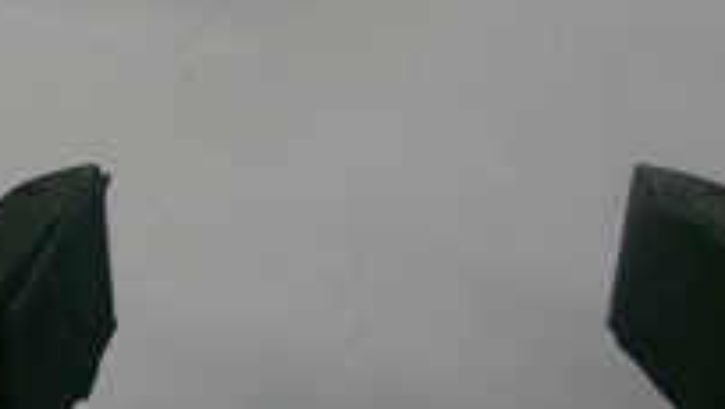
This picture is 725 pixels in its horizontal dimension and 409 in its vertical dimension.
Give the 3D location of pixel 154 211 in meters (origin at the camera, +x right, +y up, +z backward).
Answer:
(-0.052, -0.002, -0.188)

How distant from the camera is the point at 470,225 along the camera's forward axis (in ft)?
0.56

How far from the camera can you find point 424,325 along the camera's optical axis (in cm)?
15.5

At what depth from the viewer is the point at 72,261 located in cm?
8.5

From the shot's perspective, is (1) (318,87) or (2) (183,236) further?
(1) (318,87)

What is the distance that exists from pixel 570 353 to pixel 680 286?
0.06 meters

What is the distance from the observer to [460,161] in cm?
18.7

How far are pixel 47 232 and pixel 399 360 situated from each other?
8.4 centimetres

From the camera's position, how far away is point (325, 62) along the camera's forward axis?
224 millimetres

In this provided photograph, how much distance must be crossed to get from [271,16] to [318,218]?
0.10m

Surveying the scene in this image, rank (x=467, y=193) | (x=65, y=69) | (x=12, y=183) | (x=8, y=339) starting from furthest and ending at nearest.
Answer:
(x=65, y=69), (x=12, y=183), (x=467, y=193), (x=8, y=339)

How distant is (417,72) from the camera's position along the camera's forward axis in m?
0.21

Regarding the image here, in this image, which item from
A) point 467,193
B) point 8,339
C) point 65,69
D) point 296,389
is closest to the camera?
point 8,339

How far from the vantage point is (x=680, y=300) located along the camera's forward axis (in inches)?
3.53

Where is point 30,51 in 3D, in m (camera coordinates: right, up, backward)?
(-0.113, 0.052, -0.254)

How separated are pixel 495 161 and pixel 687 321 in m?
0.10

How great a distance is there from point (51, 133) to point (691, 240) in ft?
0.60

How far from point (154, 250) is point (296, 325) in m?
0.04

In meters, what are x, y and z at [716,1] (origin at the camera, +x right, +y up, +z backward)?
(0.096, 0.056, -0.218)

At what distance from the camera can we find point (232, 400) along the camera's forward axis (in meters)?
0.15

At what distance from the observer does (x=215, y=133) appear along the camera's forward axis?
207mm

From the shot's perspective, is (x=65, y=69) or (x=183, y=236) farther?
(x=65, y=69)

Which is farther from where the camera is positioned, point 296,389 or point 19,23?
point 19,23
